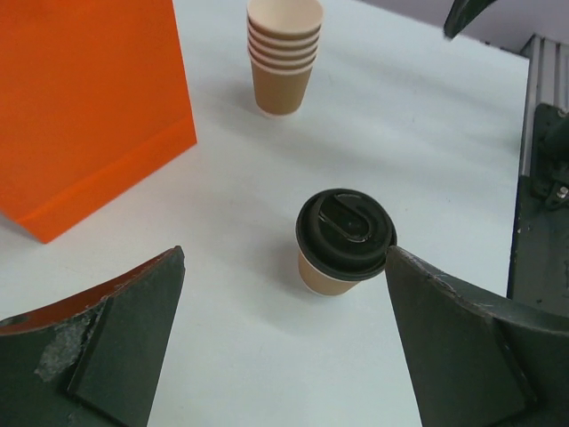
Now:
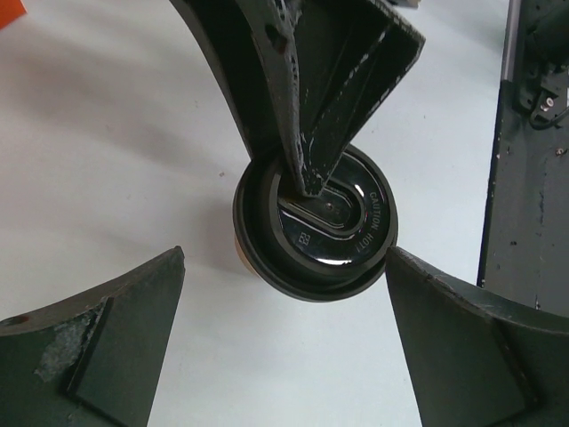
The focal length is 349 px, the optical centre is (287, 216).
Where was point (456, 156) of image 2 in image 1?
[479, 229]
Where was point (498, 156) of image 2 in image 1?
[519, 231]
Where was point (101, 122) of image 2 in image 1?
[227, 199]
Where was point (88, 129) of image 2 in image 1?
[220, 202]
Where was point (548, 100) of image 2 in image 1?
[563, 188]
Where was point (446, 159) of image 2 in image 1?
[470, 231]
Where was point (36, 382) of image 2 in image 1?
on the gripper
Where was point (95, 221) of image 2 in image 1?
[217, 254]
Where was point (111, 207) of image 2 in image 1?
[227, 247]
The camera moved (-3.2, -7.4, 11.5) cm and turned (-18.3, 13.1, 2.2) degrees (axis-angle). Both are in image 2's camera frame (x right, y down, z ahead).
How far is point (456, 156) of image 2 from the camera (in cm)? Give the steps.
Match in image 1: (479, 229)
Lens distortion: small
Corrected for the turn = (479, 229) rotated by (18.3, -13.1, -2.2) degrees = (389, 113)
Parallax in x = 389 - 456 = -67 px
Pixels from centre = 389 - 287 = 102 px
Depth = (focal length × move right - pixels from centre × move ahead) / parallax = (349 × (-3.2) - 102 × 11.5) / (-67) = (-1116.8 - 1173) / (-67) = -2289.8 / (-67) = 34.2 cm
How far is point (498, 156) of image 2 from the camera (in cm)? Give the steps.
Match in image 1: (519, 231)
Lens distortion: small
Corrected for the turn = (519, 231) rotated by (18.3, -13.1, -2.2) degrees = (422, 114)
Parallax in x = 422 - 498 = -76 px
Pixels from centre = 422 - 287 = 135 px
Depth = (focal length × move right - pixels from centre × move ahead) / parallax = (349 × (-3.2) - 135 × 11.5) / (-76) = (-1116.8 - 1552.5) / (-76) = -2669.3 / (-76) = 35.1 cm
